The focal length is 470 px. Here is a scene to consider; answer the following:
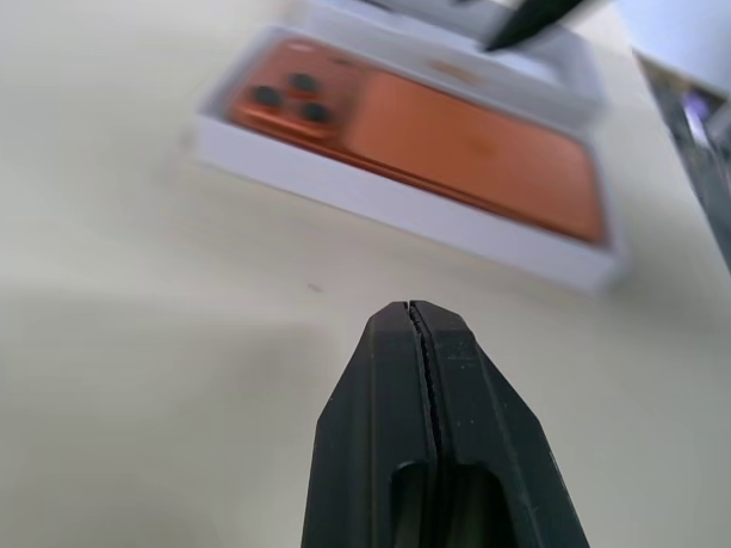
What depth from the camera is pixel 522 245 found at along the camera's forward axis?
18.2 cm

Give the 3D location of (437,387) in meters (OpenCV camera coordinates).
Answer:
(0.010, 0.016, 0.066)

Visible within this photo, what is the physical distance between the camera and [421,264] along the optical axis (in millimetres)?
178

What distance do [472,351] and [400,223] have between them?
0.382ft

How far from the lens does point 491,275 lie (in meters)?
0.186

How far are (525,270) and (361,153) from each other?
8.1 centimetres

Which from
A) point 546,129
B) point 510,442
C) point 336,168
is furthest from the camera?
point 546,129

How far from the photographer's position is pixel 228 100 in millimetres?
171

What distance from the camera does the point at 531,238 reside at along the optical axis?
0.585 ft

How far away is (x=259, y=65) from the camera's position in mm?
190

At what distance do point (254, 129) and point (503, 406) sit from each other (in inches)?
5.40

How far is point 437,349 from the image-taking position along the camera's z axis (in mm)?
71

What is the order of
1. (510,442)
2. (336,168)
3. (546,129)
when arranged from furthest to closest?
(546,129), (336,168), (510,442)

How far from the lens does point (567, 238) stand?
0.589 feet

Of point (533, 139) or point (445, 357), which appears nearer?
point (445, 357)

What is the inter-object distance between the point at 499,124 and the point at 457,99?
0.89 inches

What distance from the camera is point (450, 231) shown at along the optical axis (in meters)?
0.182

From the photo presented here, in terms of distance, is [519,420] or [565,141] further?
[565,141]

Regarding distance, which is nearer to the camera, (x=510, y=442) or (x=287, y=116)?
(x=510, y=442)

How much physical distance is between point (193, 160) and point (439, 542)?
15.8 centimetres

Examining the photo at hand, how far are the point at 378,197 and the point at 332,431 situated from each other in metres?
0.122

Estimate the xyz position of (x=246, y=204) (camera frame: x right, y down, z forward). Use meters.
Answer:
(-0.044, -0.025, 0.172)

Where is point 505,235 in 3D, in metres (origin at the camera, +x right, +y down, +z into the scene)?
(0.053, -0.015, 0.180)
